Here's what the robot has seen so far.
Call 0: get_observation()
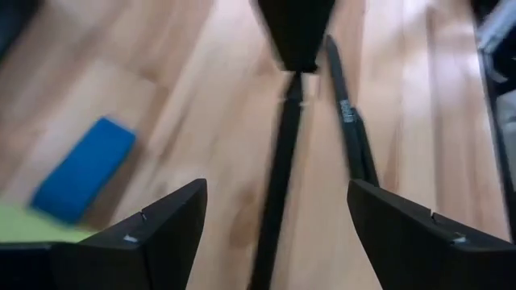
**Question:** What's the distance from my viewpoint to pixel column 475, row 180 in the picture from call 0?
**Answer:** 9.3in

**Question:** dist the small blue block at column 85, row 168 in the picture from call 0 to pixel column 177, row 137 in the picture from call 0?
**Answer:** 1.8in

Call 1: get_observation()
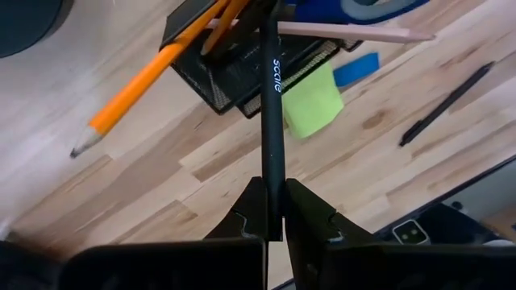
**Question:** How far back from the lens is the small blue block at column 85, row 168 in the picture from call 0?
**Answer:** 4.6in

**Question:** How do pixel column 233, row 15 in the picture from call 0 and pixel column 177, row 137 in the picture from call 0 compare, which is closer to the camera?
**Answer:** Pixel column 177, row 137 in the picture from call 0

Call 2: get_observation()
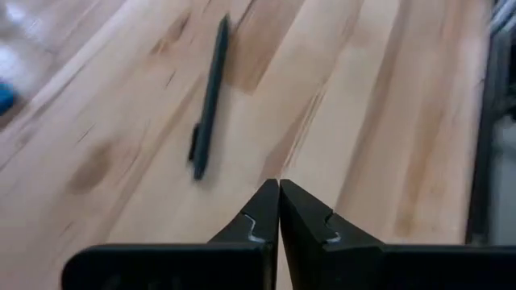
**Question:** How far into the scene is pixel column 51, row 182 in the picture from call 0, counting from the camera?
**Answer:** 4.4in

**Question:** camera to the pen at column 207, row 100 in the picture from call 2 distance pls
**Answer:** 7.5in

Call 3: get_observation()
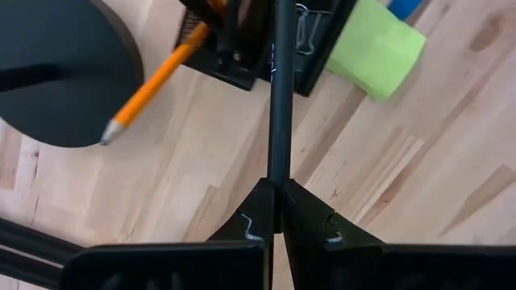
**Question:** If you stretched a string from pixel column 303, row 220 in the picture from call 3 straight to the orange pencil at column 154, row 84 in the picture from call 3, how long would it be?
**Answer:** 4.2in

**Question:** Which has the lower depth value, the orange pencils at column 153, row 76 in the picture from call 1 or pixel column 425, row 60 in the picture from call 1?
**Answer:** The orange pencils at column 153, row 76 in the picture from call 1

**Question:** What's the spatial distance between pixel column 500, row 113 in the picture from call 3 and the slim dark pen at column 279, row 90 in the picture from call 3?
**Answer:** 11.5in

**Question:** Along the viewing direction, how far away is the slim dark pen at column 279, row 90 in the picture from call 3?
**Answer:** 4.0in

